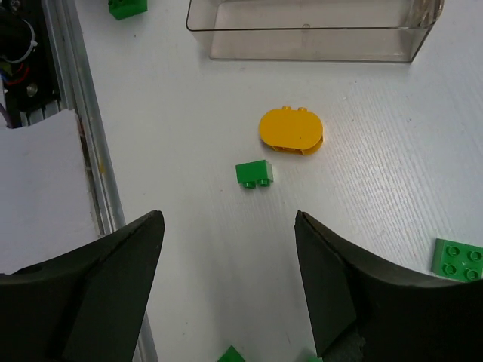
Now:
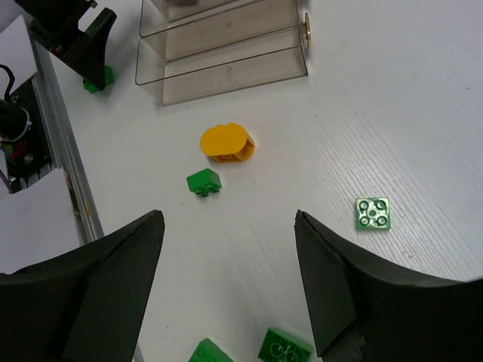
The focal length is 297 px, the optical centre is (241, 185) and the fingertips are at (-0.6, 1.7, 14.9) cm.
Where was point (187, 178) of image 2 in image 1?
[236, 166]
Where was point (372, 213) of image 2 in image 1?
[460, 263]
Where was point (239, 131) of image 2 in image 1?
[313, 122]
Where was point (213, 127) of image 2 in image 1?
[279, 109]
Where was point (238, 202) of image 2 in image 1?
[291, 204]
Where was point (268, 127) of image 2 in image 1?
[344, 120]
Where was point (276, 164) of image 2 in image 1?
[346, 170]
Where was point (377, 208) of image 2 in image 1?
[468, 260]
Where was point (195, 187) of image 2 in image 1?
[246, 180]
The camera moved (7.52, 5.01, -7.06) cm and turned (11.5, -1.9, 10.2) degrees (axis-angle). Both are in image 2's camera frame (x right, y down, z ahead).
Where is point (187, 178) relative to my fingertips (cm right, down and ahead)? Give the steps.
In image 1: (236, 166)
Lens distortion: small
Corrected for the turn = (236, 166) rotated by (-11.5, 1.9, -10.2) degrees = (248, 226)
Parallax in x = 248 - 187 = 61 px
Pixels from centre = 248 - 241 = 7 px
Depth = (focal length · move right - pixels from centre · move ahead) / parallax = (297 · 7.52 - 7 · (-7.06)) / 61 = (2233.44 - (-49.42)) / 61 = 2282.86 / 61 = 37.4 cm
Right of the camera = (x - centre x) · depth / focal length = (187 - 241) · 37.4 / 297 = -6.8 cm
Down from the camera = (y - centre y) · depth / focal length = (178 - 185) · 37.4 / 297 = -0.9 cm
From the fingertips = (right, down, depth) - fingertips = (-6.8, -0.9, 37.4) - (-0.6, 1.7, 14.9) = (-6.2, -2.6, 22.5) cm
Between the fingers? no
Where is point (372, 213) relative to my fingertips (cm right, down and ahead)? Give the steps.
In image 1: (460, 263)
Lens distortion: small
Corrected for the turn = (460, 263) rotated by (-11.5, 1.9, -10.2) degrees = (507, 288)
Parallax in x = 507 - 372 = 135 px
Pixels from centre = 507 - 241 = 266 px
Depth = (focal length · move right - pixels from centre · move ahead) / parallax = (297 · 7.52 - 266 · (-7.06)) / 135 = (2233.44 - (-1877.96)) / 135 = 4111.4 / 135 = 30.5 cm
Right of the camera = (x - centre x) · depth / focal length = (372 - 241) · 30.5 / 297 = 13.5 cm
Down from the camera = (y - centre y) · depth / focal length = (213 - 185) · 30.5 / 297 = 2.9 cm
From the fingertips = (right, down, depth) - fingertips = (13.5, 2.9, 30.5) - (-0.6, 1.7, 14.9) = (14.1, 1.2, 15.6) cm
Between the fingers? no
